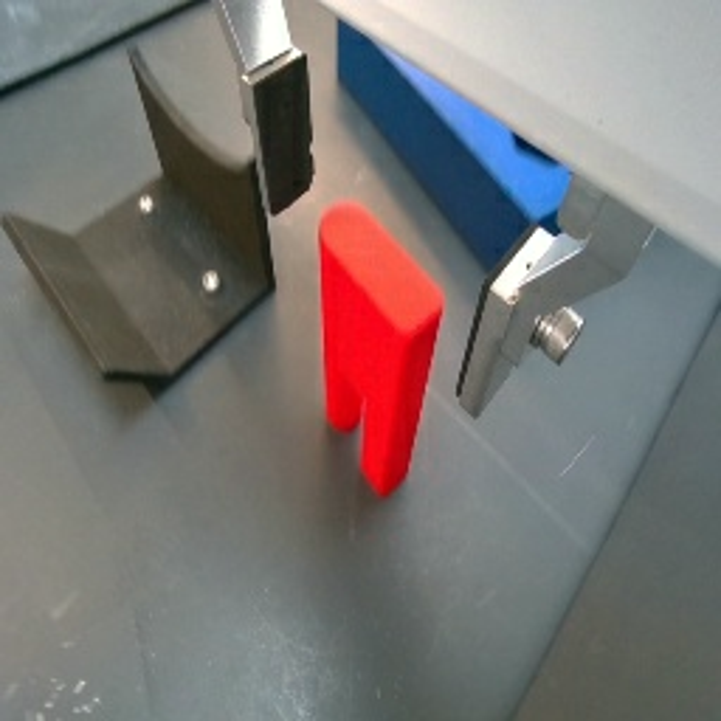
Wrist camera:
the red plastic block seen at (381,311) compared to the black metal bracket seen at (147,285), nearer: The red plastic block
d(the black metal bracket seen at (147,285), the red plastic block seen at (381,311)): 0.188 metres
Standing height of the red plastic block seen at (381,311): 0.101 metres
